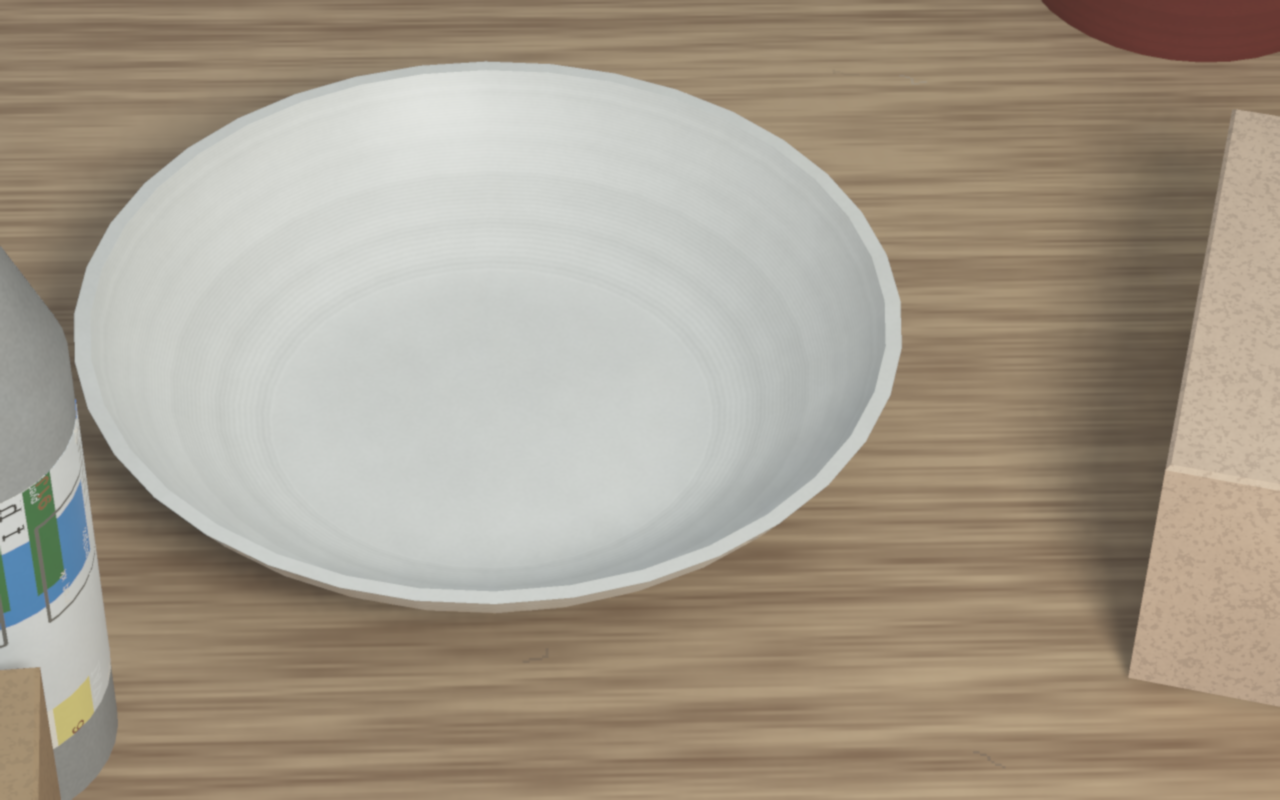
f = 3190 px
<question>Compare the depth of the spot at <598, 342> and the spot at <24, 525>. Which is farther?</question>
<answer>The spot at <598, 342> lies farther out.</answer>
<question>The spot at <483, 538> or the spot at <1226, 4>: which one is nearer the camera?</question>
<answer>The spot at <483, 538> is nearer the lens.</answer>
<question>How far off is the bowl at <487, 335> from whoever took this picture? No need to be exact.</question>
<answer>64 centimeters from the camera.</answer>
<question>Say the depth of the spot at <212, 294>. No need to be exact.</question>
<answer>64 centimeters.</answer>
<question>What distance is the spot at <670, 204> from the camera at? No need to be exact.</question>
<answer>About 66 centimeters from the camera.</answer>
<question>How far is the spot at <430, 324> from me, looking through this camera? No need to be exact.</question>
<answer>About 65 centimeters.</answer>
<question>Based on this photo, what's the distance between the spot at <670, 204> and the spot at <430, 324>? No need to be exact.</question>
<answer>Approximately 6 centimeters.</answer>
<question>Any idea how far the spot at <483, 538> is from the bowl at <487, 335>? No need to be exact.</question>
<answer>Close to 6 centimeters.</answer>
